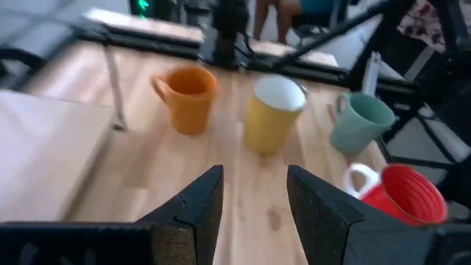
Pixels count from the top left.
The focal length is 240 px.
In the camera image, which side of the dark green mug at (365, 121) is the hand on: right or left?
left
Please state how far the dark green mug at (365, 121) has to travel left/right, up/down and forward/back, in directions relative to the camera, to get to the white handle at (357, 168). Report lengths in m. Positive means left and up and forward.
0.046, -0.072, -0.063
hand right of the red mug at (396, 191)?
No
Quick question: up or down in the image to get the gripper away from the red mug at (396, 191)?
up
